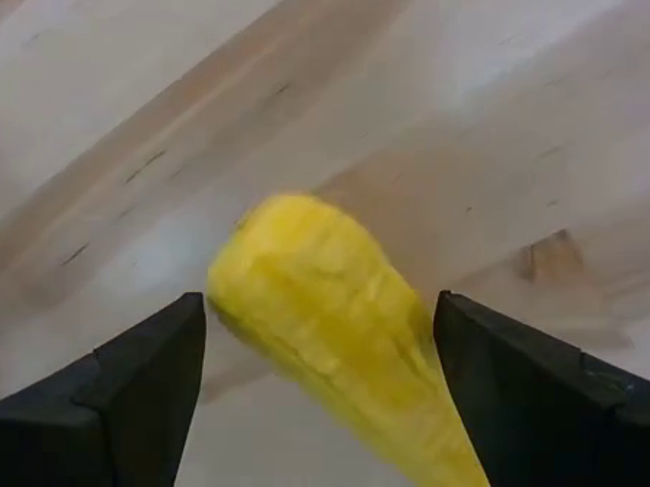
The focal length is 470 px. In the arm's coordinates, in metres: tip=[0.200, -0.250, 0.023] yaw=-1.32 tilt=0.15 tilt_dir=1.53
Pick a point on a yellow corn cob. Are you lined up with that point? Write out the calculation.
Yellow corn cob: pixel (327, 326)
Where the gripper would land: (325, 292)
Error right in the image ≈ 0.001 m
Error up in the image ≈ -0.008 m
Image right, in the arm's axes = (cos(yaw), sin(yaw)) = (cos(-1.32), sin(-1.32)) = (0.248, -0.969)
Image up, in the arm's axes = (-sin(yaw), cos(yaw)) = (0.969, 0.248)
Move = error right · image right + error up · image up = 0.001 · (0.248, -0.969) + (-0.008) · (0.969, 0.248) = (-0.008, -0.003) m
New position = tip + move = (0.200, -0.250) + (-0.008, -0.003) = (0.192, -0.253) m
Length of the move = √((-0.008)² + (-0.003)²) = 0.009 m
Lined up (within 0.02 m)? 0.009 < 0.02, so yes
